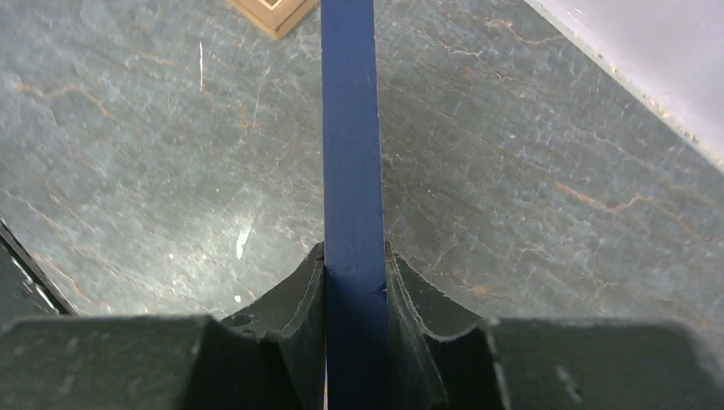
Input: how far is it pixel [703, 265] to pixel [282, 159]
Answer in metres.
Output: Estimated: 0.540 metres.
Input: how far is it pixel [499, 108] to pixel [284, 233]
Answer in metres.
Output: Estimated: 0.321 metres.
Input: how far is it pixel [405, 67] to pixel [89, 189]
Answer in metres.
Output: Estimated: 0.435 metres.
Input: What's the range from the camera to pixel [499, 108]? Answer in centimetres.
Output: 48.2 centimetres.
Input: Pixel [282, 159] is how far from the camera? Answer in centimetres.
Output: 46.9 centimetres.
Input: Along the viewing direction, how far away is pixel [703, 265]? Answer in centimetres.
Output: It's roughly 45.1 centimetres from the lens.
